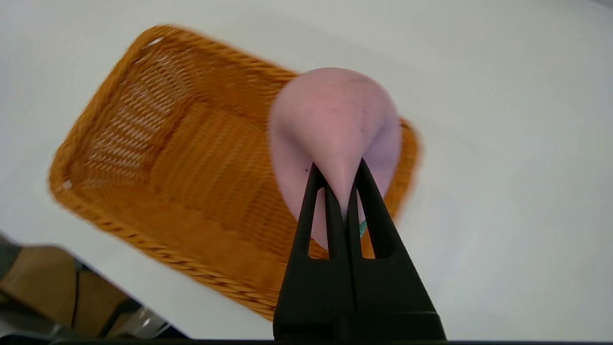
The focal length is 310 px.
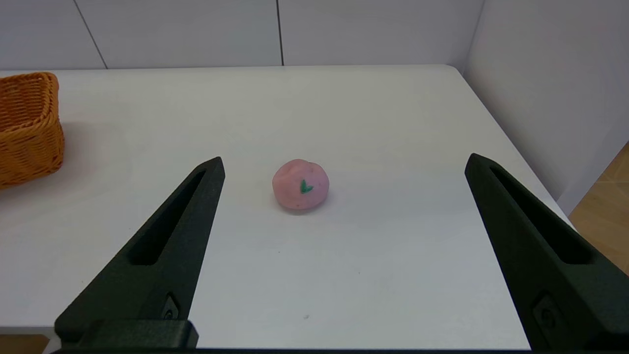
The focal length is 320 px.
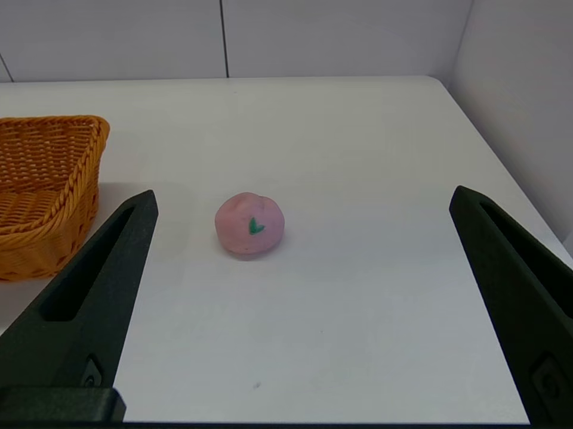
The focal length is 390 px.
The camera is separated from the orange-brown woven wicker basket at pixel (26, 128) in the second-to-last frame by 37cm.
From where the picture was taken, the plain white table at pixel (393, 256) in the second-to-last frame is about 30cm away.
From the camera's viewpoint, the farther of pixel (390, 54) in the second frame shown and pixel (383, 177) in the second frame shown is pixel (390, 54) in the second frame shown.
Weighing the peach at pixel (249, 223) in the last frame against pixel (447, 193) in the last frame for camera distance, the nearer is the peach at pixel (249, 223) in the last frame.
